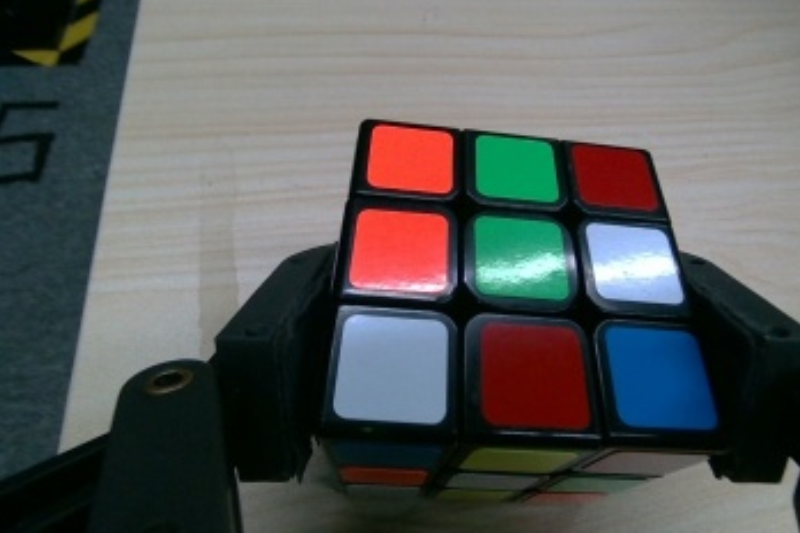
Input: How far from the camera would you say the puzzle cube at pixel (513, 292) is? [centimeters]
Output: 7.7 cm.
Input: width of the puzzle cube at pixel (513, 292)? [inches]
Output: That'd be about 2.2 in.
